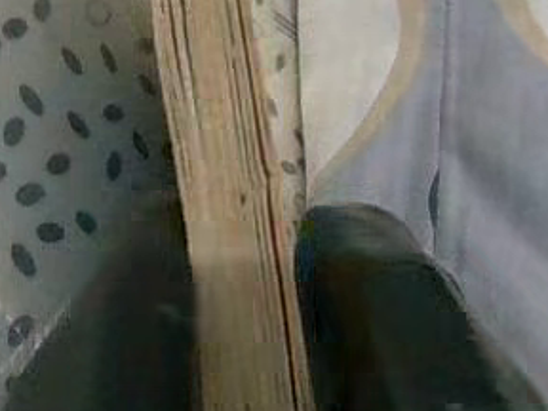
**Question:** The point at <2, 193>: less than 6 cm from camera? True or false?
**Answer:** false

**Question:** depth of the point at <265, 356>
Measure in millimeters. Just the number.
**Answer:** 78

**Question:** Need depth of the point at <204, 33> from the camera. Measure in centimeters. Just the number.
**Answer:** 9.1

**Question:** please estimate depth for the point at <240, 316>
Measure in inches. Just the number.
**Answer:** 3.1

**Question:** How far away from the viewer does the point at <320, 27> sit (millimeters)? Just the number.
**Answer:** 286

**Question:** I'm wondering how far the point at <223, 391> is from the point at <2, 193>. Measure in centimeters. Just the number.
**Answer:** 9.4

